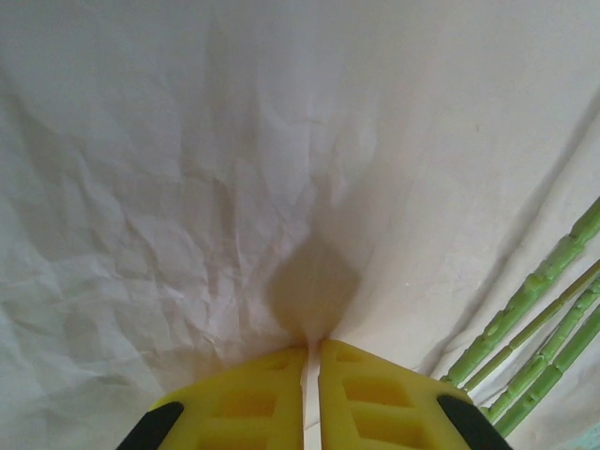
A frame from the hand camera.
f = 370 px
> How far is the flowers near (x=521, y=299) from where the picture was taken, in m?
The camera is 0.128 m from the flowers near (x=521, y=299).
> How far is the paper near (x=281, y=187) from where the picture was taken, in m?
The camera is 0.062 m from the paper near (x=281, y=187).
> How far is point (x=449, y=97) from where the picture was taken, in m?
The camera is 0.066 m from point (x=449, y=97).
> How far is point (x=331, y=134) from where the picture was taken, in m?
The camera is 0.061 m from point (x=331, y=134).
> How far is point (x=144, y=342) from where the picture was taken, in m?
The camera is 0.069 m from point (x=144, y=342).
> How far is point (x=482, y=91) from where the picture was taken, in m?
The camera is 0.069 m from point (x=482, y=91).
